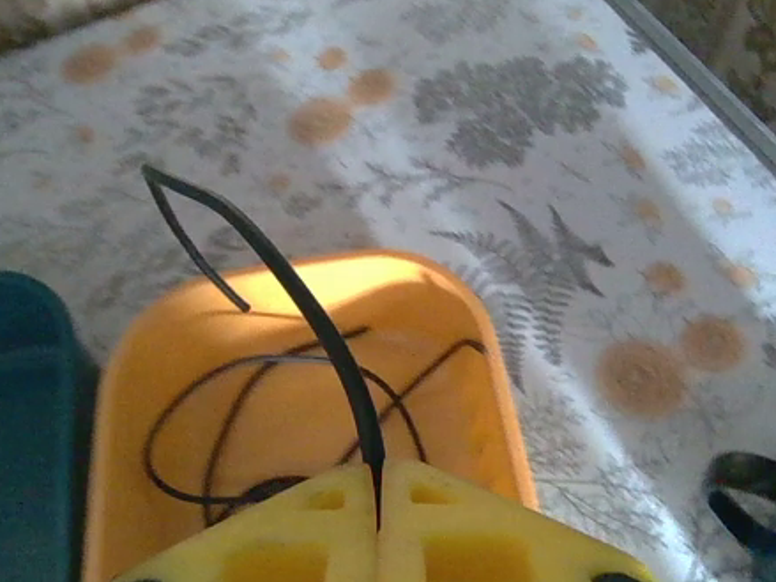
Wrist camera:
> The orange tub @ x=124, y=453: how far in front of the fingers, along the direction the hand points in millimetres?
147 mm more.
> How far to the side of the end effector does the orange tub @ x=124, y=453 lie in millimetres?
Estimate: 99 mm left.
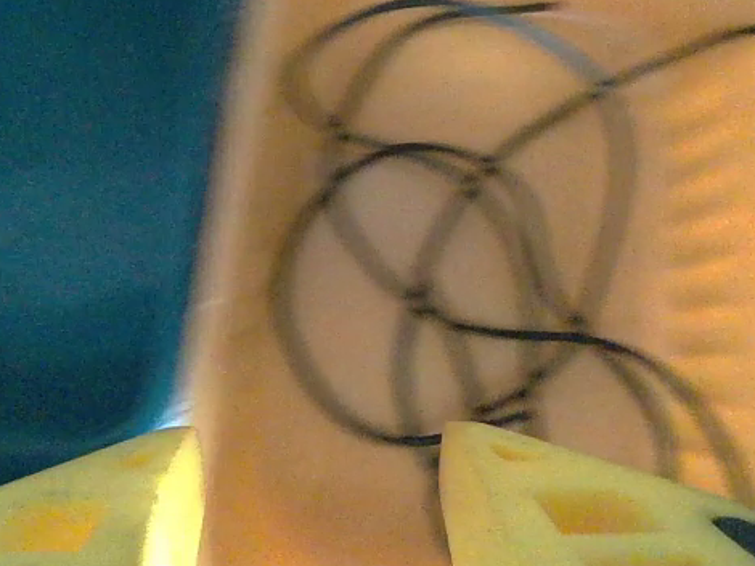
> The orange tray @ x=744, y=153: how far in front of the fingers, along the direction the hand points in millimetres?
115 mm more.
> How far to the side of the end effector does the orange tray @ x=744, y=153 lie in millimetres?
Estimate: 135 mm right.
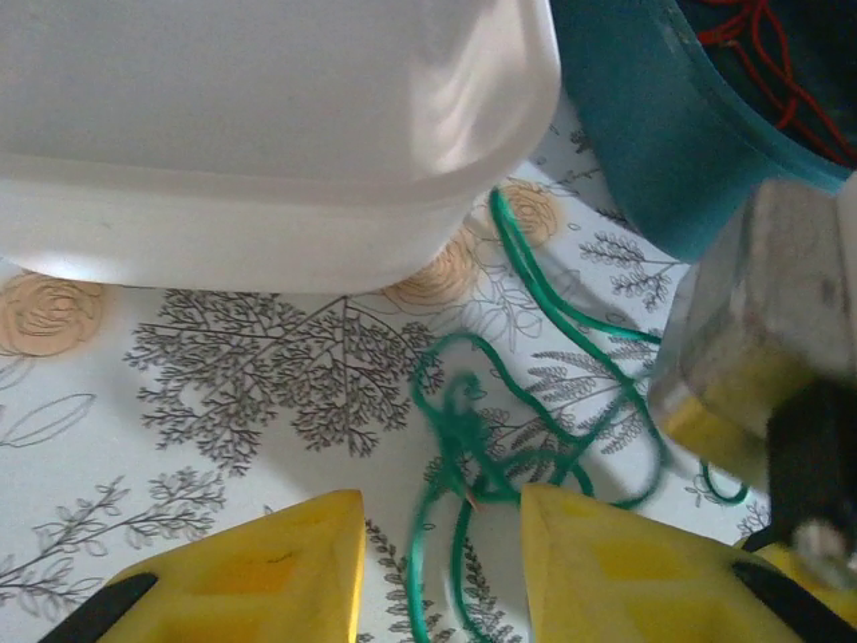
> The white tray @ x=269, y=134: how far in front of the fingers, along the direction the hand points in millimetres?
115 mm more.
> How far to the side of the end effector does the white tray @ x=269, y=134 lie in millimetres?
Estimate: 57 mm left.
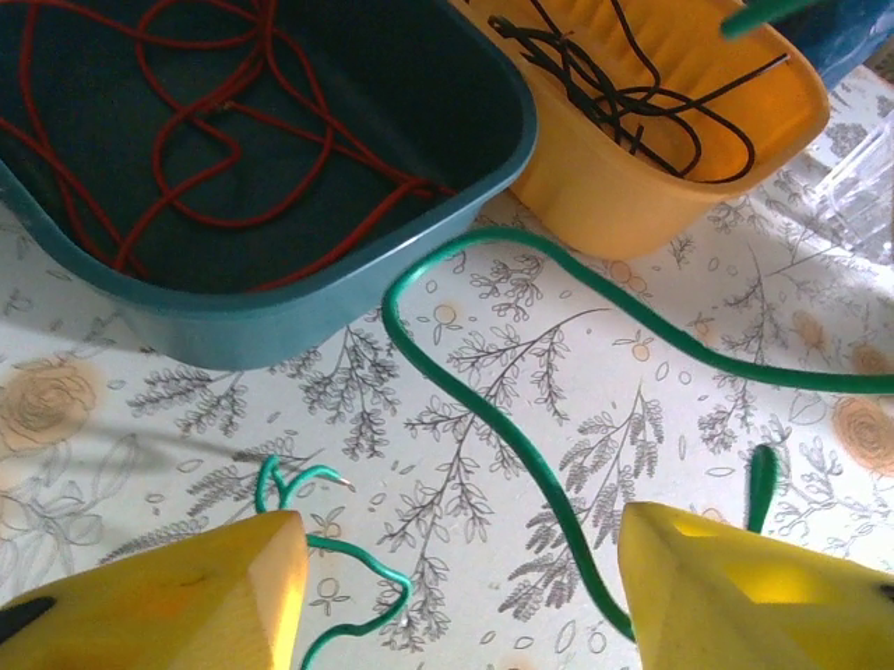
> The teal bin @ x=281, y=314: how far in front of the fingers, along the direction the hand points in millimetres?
58 mm more.
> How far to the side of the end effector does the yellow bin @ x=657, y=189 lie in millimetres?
Estimate: 72 mm right.
